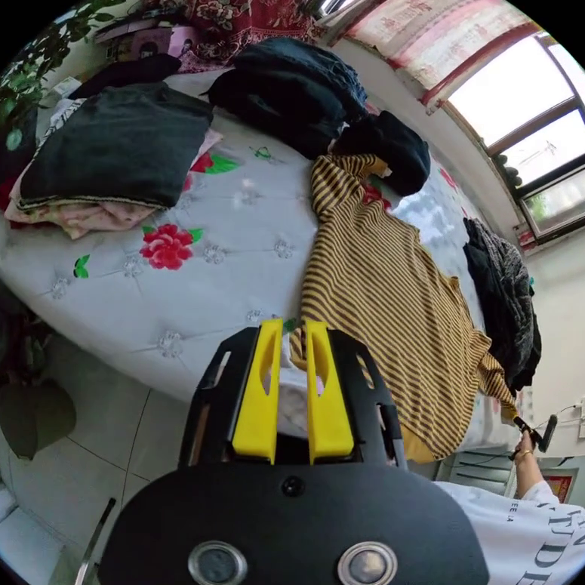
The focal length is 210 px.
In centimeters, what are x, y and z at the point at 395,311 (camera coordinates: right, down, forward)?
(23.1, 3.8, 44.5)

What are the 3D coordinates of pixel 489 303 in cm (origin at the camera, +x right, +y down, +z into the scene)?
(92.0, 1.7, 73.4)

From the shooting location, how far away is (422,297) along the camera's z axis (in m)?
0.499

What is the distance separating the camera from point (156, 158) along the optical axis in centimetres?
23.8

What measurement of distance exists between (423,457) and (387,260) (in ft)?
1.713

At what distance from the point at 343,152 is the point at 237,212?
0.485 meters

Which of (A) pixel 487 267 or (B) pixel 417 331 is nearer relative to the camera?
(B) pixel 417 331

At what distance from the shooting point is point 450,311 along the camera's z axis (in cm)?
55.7

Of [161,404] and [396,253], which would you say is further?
[161,404]

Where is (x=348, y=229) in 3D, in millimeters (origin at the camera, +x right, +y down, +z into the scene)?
(125, -144, 467)

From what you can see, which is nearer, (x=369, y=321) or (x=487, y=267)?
(x=369, y=321)

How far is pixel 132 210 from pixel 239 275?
20.5 centimetres

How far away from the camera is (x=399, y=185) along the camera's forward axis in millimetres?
626

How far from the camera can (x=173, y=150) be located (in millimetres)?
259

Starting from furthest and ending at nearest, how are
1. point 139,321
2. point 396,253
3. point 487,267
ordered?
point 487,267 > point 396,253 > point 139,321

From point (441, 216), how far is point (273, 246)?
3.168ft

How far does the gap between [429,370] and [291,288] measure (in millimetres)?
391

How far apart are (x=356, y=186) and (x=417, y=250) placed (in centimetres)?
26.2

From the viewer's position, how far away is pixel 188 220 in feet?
1.085

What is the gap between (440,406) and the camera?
15.87 inches

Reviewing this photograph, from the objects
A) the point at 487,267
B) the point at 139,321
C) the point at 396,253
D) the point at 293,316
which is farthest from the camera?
the point at 487,267

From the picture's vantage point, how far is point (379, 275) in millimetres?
462

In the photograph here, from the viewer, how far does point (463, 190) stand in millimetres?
1491
